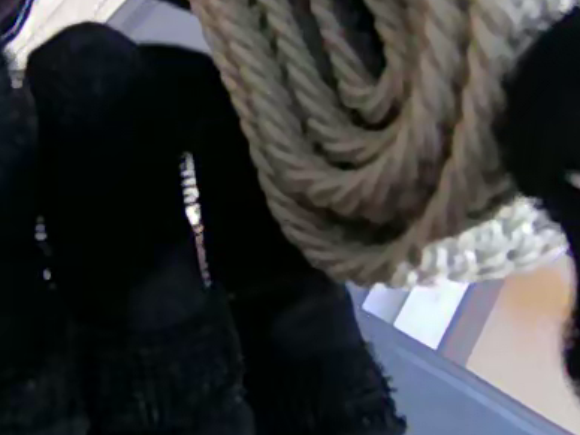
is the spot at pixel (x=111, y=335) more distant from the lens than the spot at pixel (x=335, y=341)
No
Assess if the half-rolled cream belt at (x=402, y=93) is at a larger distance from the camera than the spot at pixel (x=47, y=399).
Yes
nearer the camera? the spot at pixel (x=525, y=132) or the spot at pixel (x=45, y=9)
The spot at pixel (x=525, y=132)
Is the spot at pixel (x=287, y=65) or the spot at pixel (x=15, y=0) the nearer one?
The spot at pixel (x=287, y=65)
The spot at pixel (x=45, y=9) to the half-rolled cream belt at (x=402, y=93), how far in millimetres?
380 mm
